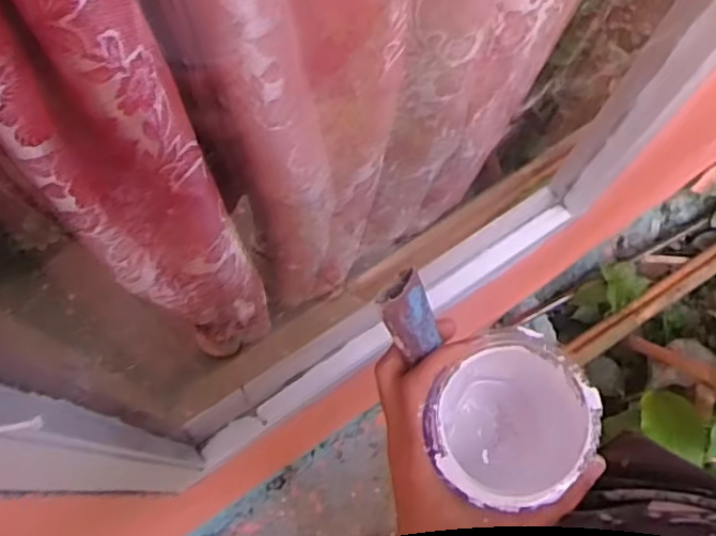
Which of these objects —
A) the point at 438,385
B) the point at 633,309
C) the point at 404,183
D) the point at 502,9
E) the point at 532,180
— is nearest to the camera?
the point at 438,385

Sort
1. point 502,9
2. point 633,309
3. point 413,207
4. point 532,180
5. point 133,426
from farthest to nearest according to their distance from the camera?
point 633,309 → point 532,180 → point 413,207 → point 133,426 → point 502,9

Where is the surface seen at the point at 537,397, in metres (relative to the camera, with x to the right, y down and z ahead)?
(0.120, 0.087, 0.450)

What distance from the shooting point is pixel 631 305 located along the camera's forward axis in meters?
1.531

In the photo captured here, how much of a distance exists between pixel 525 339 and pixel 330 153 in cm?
16.1

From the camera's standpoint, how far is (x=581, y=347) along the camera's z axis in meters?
1.512

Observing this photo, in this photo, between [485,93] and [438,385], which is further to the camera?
[485,93]

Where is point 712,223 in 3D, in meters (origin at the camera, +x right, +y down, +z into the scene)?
(0.878, -0.110, 1.665)

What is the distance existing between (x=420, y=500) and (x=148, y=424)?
0.293 m

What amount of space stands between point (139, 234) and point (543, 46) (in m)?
0.362

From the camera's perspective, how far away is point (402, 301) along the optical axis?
0.358 meters

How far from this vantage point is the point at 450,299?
2.827 ft

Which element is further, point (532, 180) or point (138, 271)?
point (532, 180)

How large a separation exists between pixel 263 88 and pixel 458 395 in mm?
236

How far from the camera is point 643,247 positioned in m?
1.672

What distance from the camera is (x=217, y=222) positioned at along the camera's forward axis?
38.6cm

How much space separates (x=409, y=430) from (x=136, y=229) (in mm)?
186

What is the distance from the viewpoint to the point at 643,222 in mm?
1647

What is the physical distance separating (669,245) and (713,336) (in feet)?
0.806

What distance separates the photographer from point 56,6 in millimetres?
217

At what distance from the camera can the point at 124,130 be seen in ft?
0.929

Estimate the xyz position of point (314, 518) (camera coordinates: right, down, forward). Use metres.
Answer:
(-0.094, 0.546, 1.465)
